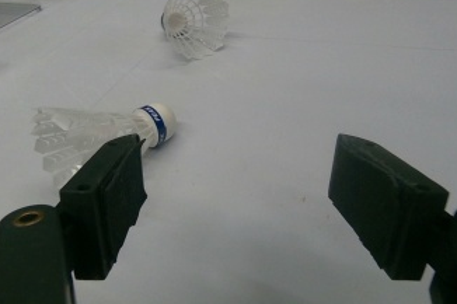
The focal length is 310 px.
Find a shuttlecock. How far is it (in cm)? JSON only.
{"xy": [94, 129], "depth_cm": 15.0}
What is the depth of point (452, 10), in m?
0.290
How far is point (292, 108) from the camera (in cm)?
21.1
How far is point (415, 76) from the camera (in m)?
0.222
